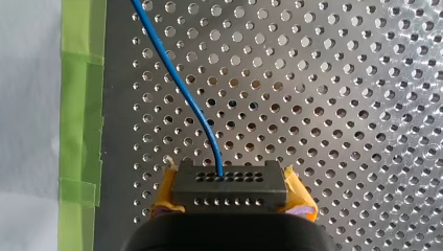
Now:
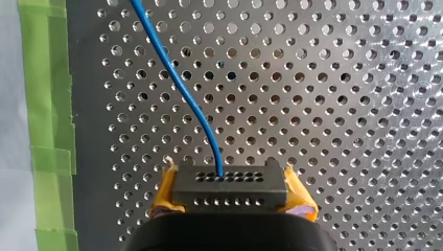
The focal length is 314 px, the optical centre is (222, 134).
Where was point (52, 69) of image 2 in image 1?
[86, 110]
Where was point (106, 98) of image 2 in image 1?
[133, 139]
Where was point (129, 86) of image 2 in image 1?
[155, 129]
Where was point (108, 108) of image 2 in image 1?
[134, 148]
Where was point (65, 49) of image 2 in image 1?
[100, 93]
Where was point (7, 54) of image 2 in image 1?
[46, 94]
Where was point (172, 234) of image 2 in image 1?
on the gripper
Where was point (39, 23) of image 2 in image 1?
[78, 69]
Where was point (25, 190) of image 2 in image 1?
[50, 218]
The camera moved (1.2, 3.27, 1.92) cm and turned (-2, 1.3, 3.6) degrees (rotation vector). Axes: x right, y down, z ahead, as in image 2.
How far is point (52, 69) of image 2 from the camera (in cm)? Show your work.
Same point in image 1: (86, 110)
Lens distortion: small
Corrected for the turn = (86, 110) rotated by (2, -1.3, -3.6) degrees = (75, 108)
Shift in y = 108 - 69 = 39 px
Pixels from centre = 108 - 134 = -26 px
Depth = (focal length × move down - pixels from centre × move ahead) / shift = (314 × 3.27 - (-26) × 1.92) / 39 = (1026.78 - (-49.92)) / 39 = 1076.7 / 39 = 27.6 cm
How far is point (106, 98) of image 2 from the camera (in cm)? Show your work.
Same point in image 1: (133, 139)
Lens distortion: small
Corrected for the turn = (133, 139) rotated by (2, -1.3, -3.6) degrees = (125, 134)
Shift in y = 134 - 98 = 36 px
Pixels from centre = 134 - 134 = 0 px
Depth = (focal length × move down - pixels from centre × move ahead) / shift = (314 × 3.27 - 0 × 1.92) / 36 = (1026.78 - 0) / 36 = 1026.78 / 36 = 28.5 cm
